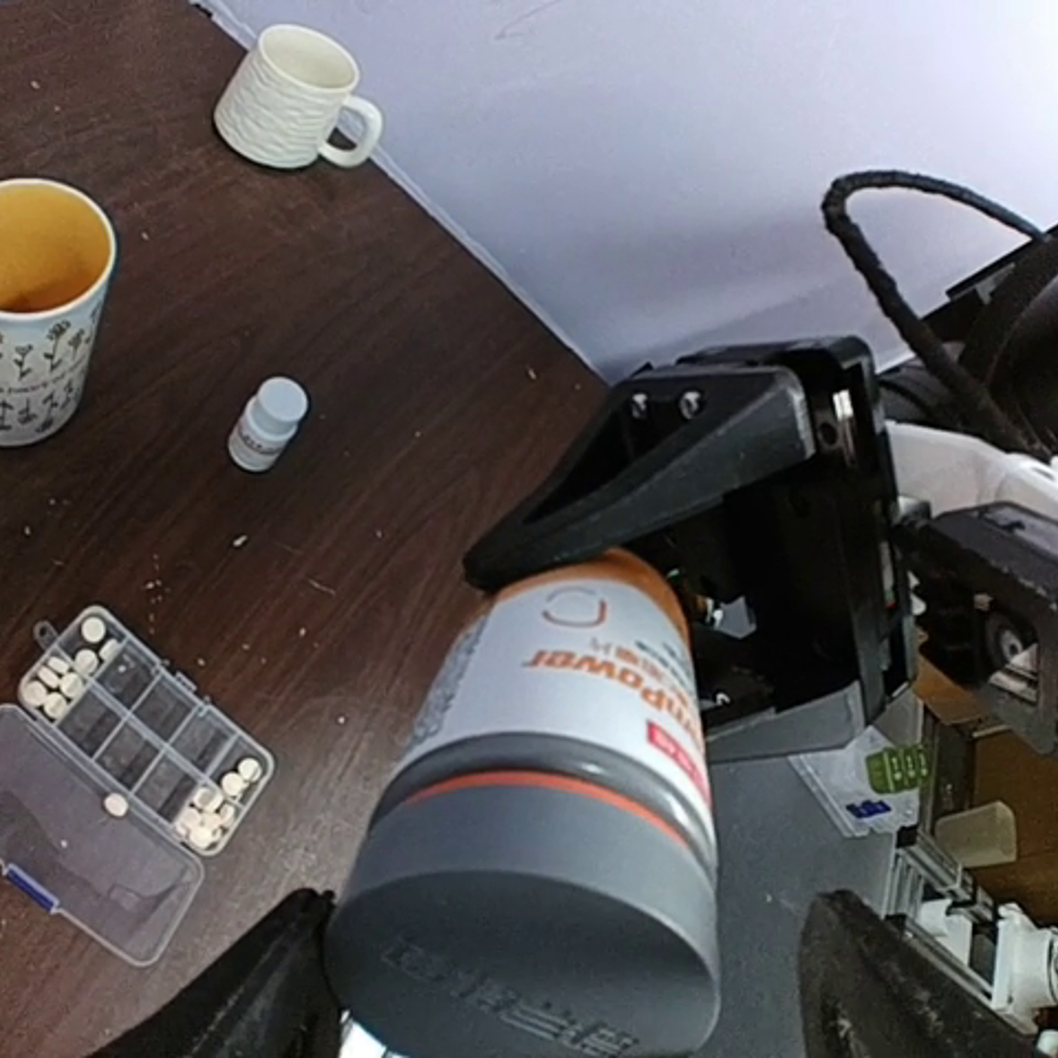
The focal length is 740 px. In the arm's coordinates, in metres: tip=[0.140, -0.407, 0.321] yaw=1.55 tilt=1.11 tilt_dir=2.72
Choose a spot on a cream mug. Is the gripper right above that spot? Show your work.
Cream mug: pixel (14, 276)
Spot straight below the gripper: (575, 935)
Gap right in the picture ≈ -0.189 m
Gap up in the picture ≈ 0.270 m
Picture right, in the arm's axes = (cos(yaw), sin(yaw)) = (cos(1.55), sin(1.55)) = (0.021, 1.000)
Picture up, in the arm's axes = (-sin(yaw), cos(yaw)) = (-1.000, 0.021)
Move = gap right · picture right + gap up · picture up = -0.189 · (0.021, 1.000) + 0.270 · (-1.000, 0.021) = (-0.274, -0.183) m
Target = tip + move = (0.140, -0.407) + (-0.274, -0.183) = (-0.134, -0.590) m
Distance to move = √((-0.274)² + (-0.183)²) = 0.329 m
Lined up (within 0.02 m)? 0.329 ≥ 0.02, so no
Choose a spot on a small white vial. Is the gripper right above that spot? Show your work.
Small white vial: pixel (274, 413)
Spot straight below the gripper: (575, 935)
Gap right in the picture ≈ -0.021 m
Gap up in the picture ≈ 0.259 m
Picture right, in the arm's axes = (cos(yaw), sin(yaw)) = (cos(1.55), sin(1.55)) = (0.021, 1.000)
Picture up, in the arm's axes = (-sin(yaw), cos(yaw)) = (-1.000, 0.021)
Move = gap right · picture right + gap up · picture up = -0.021 · (0.021, 1.000) + 0.259 · (-1.000, 0.021) = (-0.259, -0.016) m
Target = tip + move = (0.140, -0.407) + (-0.259, -0.016) = (-0.119, -0.423) m
Distance to move = √((-0.259)² + (-0.016)²) = 0.259 m
Lined up (within 0.02 m)? 0.259 ≥ 0.02, so no
